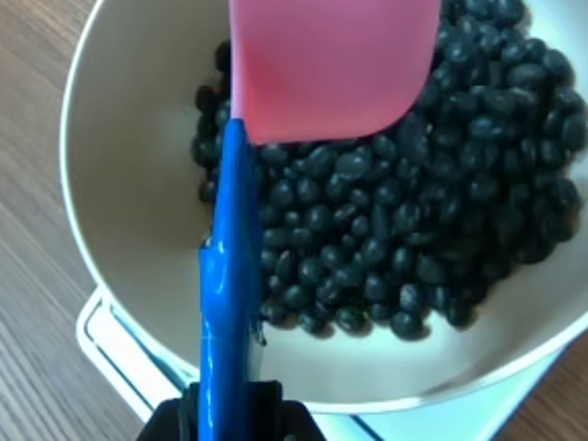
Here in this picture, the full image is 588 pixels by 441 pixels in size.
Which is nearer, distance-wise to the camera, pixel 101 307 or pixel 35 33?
pixel 101 307

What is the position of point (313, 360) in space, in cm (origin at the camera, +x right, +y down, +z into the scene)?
(0.5, 4.0, 19.6)

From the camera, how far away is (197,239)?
0.739ft

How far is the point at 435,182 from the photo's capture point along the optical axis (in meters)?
0.201

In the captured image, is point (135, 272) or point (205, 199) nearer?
point (135, 272)

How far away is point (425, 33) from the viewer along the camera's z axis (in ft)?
0.386

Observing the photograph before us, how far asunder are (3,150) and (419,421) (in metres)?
0.254

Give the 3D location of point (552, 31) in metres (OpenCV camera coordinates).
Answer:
(0.080, -0.059, 0.209)

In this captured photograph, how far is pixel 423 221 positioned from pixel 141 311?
8.7 cm

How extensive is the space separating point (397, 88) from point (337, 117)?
1.2cm

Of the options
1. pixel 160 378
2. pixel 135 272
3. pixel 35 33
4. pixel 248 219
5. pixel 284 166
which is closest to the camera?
pixel 248 219

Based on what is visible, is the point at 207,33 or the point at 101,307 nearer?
the point at 207,33

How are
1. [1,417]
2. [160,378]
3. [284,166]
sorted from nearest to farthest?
[284,166]
[160,378]
[1,417]

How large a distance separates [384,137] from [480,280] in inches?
1.99

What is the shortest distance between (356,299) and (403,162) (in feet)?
0.147

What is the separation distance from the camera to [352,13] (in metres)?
0.110

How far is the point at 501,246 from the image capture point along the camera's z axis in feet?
0.654

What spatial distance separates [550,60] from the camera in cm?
20.6

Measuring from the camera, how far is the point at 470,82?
8.15 inches

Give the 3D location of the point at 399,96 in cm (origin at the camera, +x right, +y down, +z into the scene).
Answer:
(1.9, -2.3, 12.2)

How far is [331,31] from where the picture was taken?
0.365 feet

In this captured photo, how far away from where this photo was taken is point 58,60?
0.345m

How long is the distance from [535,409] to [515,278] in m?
0.057
